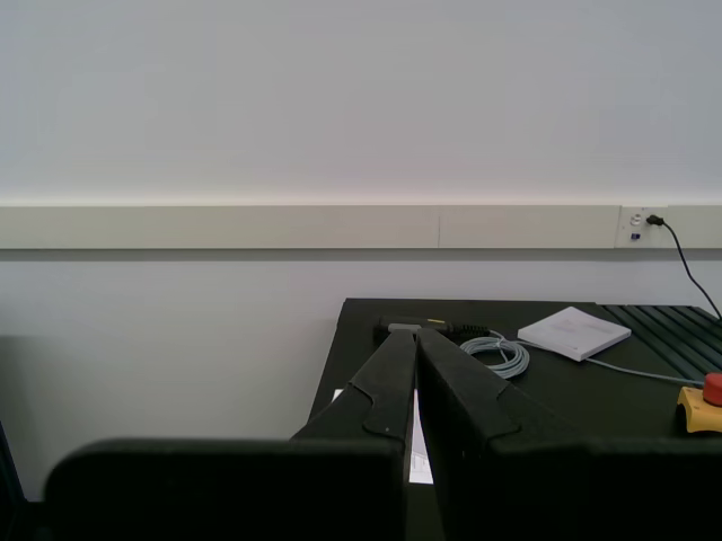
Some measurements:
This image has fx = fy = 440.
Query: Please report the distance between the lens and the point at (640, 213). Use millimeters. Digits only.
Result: 1008
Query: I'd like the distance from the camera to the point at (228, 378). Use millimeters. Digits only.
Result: 1249
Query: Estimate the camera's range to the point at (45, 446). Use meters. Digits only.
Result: 1.369
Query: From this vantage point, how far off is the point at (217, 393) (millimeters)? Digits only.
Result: 1270
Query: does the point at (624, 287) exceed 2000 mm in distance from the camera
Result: nope
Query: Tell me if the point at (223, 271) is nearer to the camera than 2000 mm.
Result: yep
